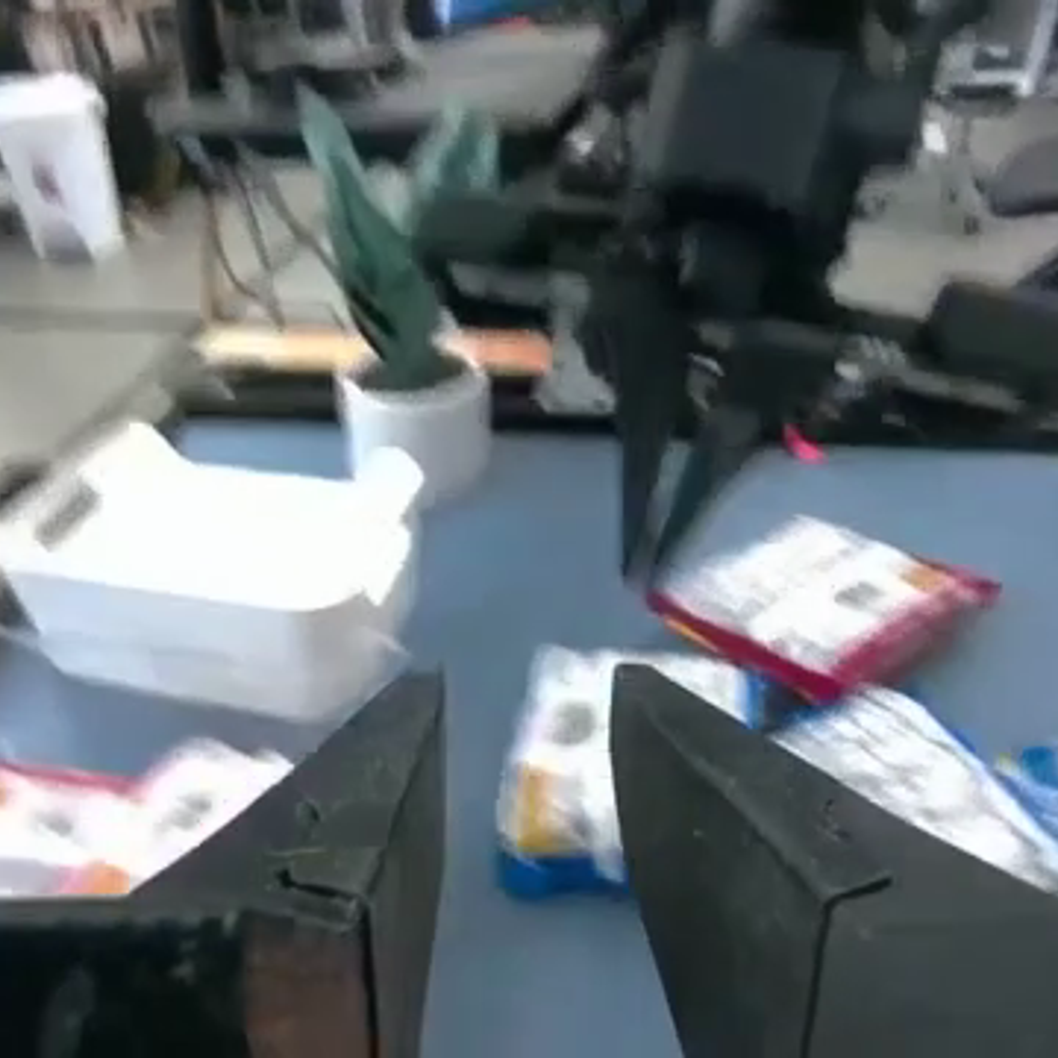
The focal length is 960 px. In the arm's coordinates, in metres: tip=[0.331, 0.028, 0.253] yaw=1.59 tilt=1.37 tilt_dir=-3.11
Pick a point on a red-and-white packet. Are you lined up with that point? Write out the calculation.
Red-and-white packet: pixel (824, 606)
Where the gripper would land, going straight down: below the picture
Gap right in the picture ≈ 0.166 m
Gap up in the picture ≈ 0.297 m
Picture right, in the arm's axes = (cos(yaw), sin(yaw)) = (cos(1.59), sin(1.59)) = (-0.019, 1.000)
Picture up, in the arm's axes = (-sin(yaw), cos(yaw)) = (-1.000, -0.019)
Move = gap right × picture right + gap up × picture up = 0.166 × (-0.019, 1.000) + 0.297 × (-1.000, -0.019) = (-0.300, 0.160) m
Goal = tip + move = (0.331, 0.028) + (-0.300, 0.160) = (0.031, 0.188) m
Length of the move = √((-0.300)² + 0.160²) = 0.340 m
Lined up (within 0.02 m)? 0.340 ≥ 0.02, so no
